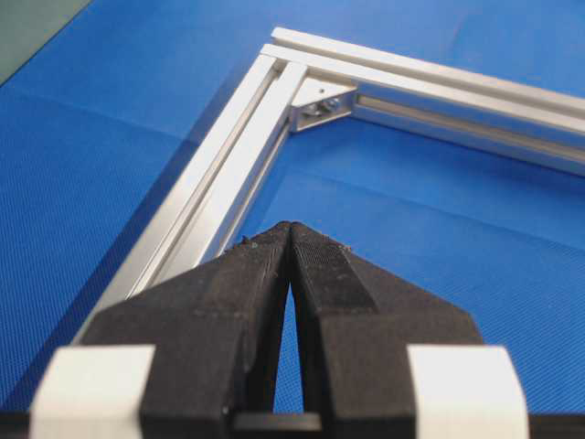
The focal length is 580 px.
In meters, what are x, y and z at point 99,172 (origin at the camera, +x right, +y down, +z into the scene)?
(-0.090, -0.021, 0.285)

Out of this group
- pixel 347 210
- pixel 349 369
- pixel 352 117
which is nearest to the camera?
pixel 349 369

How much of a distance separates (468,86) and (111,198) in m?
0.18

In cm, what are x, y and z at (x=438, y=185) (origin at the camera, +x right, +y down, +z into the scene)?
(7.8, -1.5, 29.2)

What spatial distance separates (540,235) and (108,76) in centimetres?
24.6

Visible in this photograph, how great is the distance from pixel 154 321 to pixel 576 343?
0.712 ft

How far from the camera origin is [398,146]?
12.07 inches

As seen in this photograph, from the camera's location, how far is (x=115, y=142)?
299 millimetres

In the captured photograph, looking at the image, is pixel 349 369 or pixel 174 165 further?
pixel 174 165

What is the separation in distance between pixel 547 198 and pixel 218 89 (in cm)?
18.5

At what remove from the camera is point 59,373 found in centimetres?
6.9

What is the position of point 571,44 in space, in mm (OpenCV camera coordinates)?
(191, -113, 381)

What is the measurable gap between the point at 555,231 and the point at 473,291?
0.195 ft

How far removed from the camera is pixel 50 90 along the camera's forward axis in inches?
12.74

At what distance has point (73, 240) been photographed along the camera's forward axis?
258mm

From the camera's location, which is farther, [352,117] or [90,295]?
[352,117]

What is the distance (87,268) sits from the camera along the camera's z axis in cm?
24.9

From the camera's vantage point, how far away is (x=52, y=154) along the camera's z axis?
0.29 meters

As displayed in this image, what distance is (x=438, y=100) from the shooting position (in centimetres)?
28.8

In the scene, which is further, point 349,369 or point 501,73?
point 501,73

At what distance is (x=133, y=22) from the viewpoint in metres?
0.37

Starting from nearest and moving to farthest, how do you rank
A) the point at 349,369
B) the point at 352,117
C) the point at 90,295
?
the point at 349,369 → the point at 90,295 → the point at 352,117

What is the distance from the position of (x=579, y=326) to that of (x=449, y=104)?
0.391 ft
